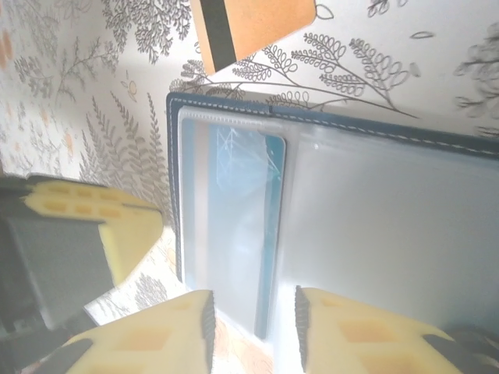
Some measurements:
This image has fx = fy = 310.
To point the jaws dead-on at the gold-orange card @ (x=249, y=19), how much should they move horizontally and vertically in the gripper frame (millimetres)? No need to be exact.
Left by 1 mm / up by 80 mm.

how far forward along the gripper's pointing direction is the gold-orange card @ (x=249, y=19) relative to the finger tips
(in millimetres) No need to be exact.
~53 mm.

